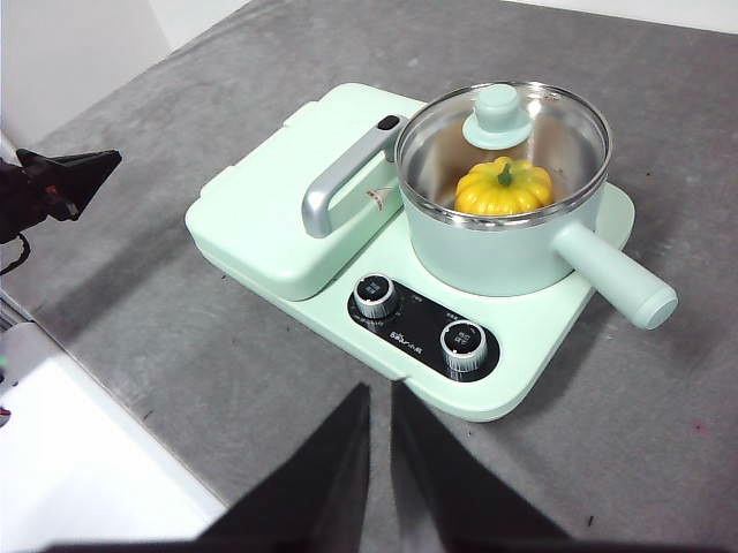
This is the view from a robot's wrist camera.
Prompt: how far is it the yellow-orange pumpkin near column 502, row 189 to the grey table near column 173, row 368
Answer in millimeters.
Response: 341

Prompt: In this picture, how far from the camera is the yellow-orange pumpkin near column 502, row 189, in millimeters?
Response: 413

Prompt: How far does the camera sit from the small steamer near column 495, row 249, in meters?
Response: 0.369

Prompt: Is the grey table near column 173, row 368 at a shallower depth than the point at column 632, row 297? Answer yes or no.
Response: no

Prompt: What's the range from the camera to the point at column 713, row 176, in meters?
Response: 0.518

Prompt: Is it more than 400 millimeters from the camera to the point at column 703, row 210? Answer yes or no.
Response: yes

